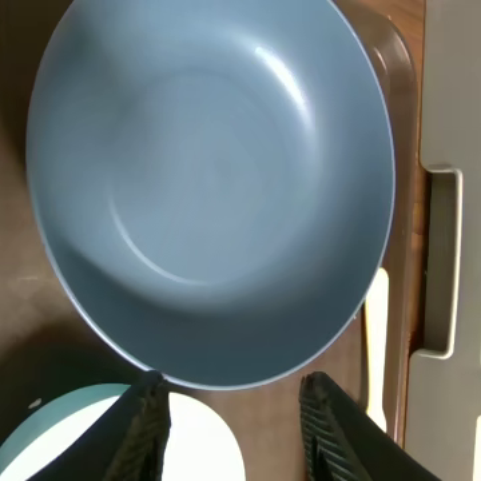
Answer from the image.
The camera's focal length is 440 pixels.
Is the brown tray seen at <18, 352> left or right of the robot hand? Should be left.
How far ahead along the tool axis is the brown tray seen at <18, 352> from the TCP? Around 7.9 cm to go.
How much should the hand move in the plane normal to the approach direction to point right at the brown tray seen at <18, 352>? You'd move 9.4 cm left and 5.5 cm down.
